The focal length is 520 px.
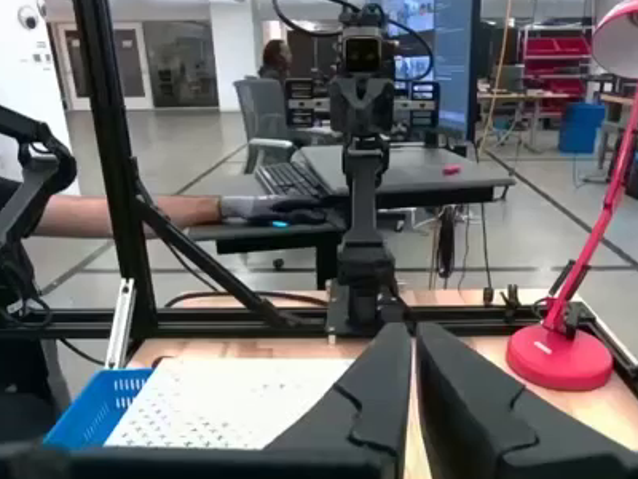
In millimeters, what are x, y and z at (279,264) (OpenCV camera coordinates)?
(-235, 154, 3239)

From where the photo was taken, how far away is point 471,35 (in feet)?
3.223

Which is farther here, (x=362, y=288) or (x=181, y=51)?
(x=181, y=51)

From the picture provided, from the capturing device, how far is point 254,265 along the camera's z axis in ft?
10.659

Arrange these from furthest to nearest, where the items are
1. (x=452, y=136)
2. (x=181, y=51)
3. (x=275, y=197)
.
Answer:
(x=181, y=51) > (x=275, y=197) > (x=452, y=136)

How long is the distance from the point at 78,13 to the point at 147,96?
518.5 cm

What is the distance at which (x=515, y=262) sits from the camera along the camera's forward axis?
3.320 meters

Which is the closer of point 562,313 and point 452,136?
point 562,313

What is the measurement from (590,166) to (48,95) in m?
5.448

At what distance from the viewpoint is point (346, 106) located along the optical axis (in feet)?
1.938

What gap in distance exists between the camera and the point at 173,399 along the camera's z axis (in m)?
0.483

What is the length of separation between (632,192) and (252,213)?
15.408 ft

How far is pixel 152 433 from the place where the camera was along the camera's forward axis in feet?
1.449

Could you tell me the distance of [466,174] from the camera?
1.306 m

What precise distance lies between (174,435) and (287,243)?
77.3 centimetres

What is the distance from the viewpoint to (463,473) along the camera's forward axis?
0.071m

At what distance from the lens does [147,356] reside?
2.663 ft

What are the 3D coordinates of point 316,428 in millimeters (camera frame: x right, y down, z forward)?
(0, 23, 63)

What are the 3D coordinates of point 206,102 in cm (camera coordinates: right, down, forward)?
(-117.5, -143.9, 563.7)

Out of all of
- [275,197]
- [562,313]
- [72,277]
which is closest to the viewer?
[562,313]

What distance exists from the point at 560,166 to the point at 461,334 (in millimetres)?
5690

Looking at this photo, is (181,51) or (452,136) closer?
(452,136)

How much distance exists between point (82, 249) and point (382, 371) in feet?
13.513
